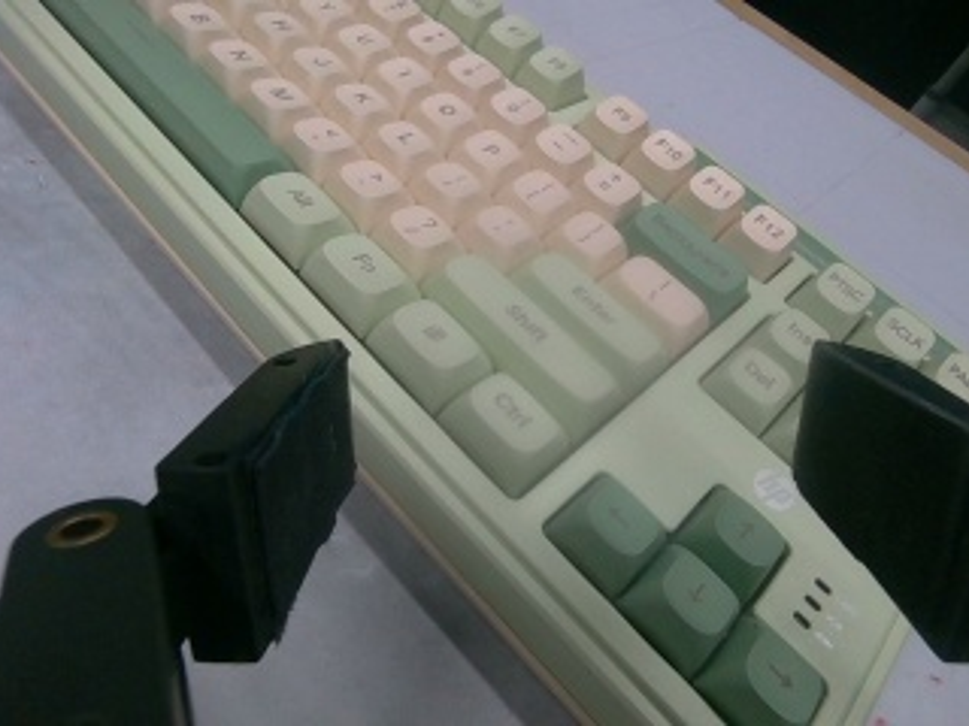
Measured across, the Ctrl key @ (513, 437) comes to 2 cm.
